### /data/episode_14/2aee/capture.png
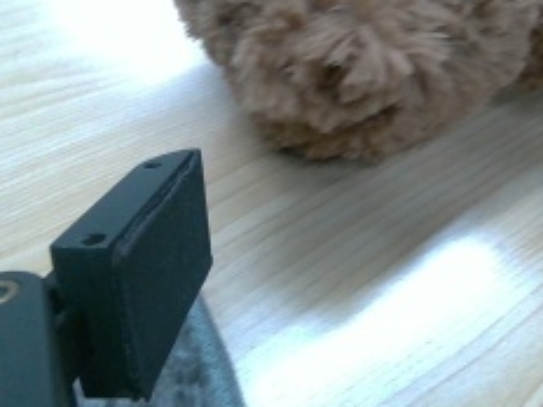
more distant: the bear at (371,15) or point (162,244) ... The bear at (371,15)
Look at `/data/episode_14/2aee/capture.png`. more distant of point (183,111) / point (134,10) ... Point (134,10)
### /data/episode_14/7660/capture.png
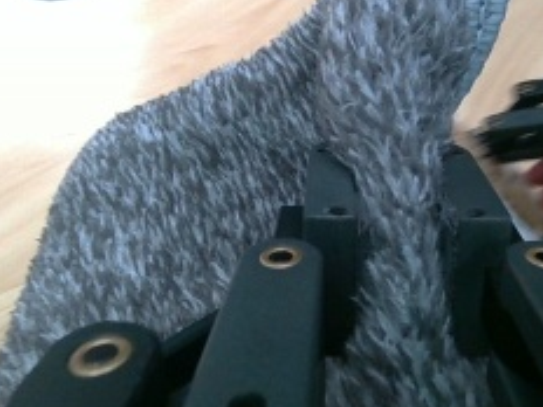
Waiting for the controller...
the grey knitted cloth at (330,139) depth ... 10.2 centimetres
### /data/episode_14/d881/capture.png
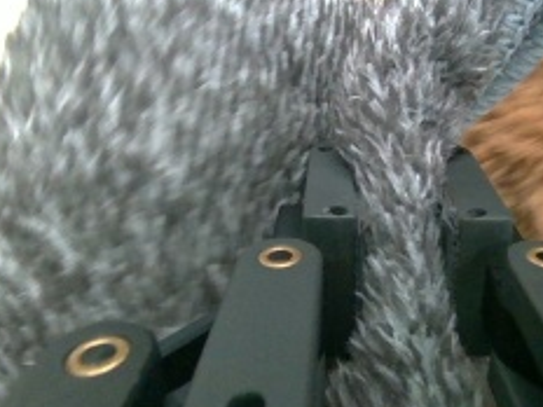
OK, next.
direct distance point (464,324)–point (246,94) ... 7.1 centimetres
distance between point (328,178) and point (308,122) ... 2.7 centimetres
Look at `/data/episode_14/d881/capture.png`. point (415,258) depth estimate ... 8.3 centimetres
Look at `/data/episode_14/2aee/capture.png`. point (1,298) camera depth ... 7.5 centimetres
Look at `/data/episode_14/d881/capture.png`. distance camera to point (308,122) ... 11.8 centimetres
